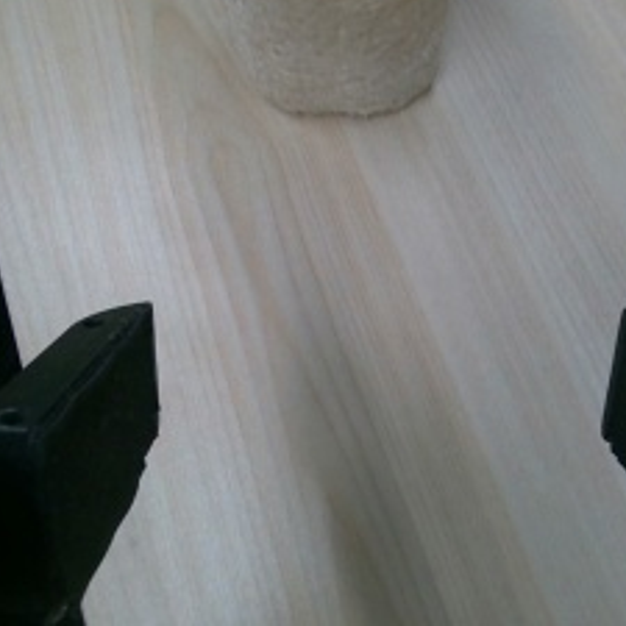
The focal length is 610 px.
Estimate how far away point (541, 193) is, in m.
0.165
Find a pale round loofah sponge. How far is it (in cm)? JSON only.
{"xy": [338, 20], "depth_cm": 13.9}
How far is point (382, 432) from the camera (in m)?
0.154
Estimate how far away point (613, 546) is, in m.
0.145
